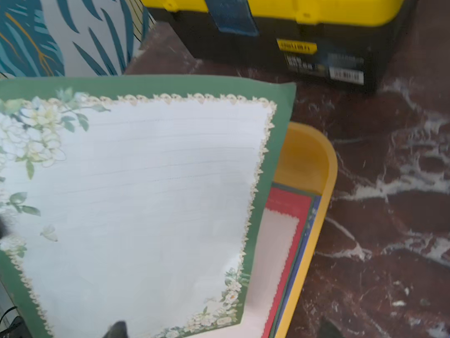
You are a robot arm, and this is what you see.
To spot the storage box at <299, 1> near the end of an edge-to-edge sweep of the photo, should the sweep begin at the right or left edge?
Answer:
left
Would pulling the storage box at <299, 1> to the left bring it closer to the centre of the photo?
Answer:
yes
